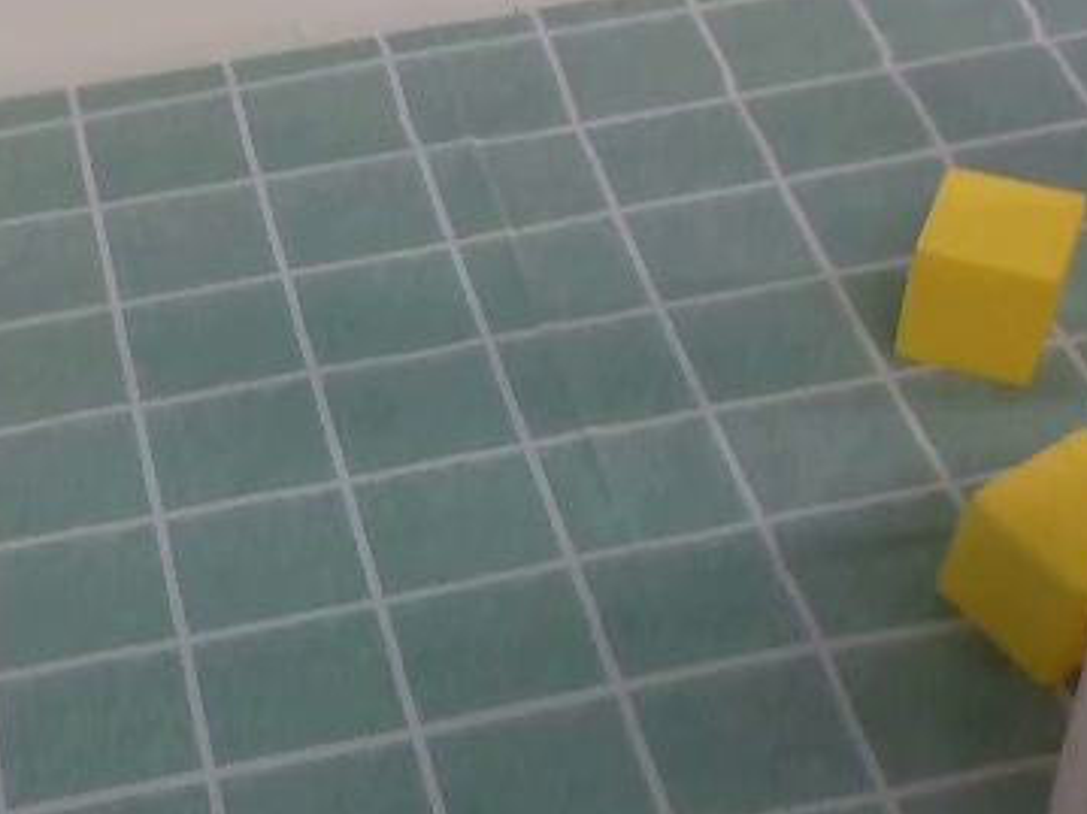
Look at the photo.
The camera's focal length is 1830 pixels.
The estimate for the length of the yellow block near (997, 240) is 50 mm.
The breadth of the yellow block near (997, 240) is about 35 mm.
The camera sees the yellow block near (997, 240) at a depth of 471 mm.
